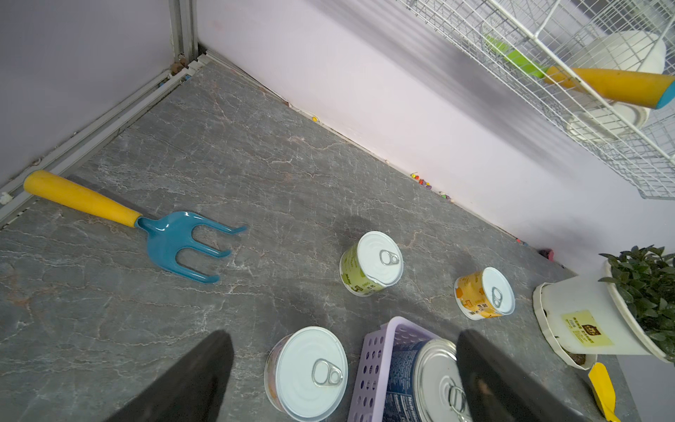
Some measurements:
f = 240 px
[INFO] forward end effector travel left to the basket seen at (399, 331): 13.0 cm
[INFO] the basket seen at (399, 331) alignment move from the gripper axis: Right by 7.1 cm, down by 16.7 cm
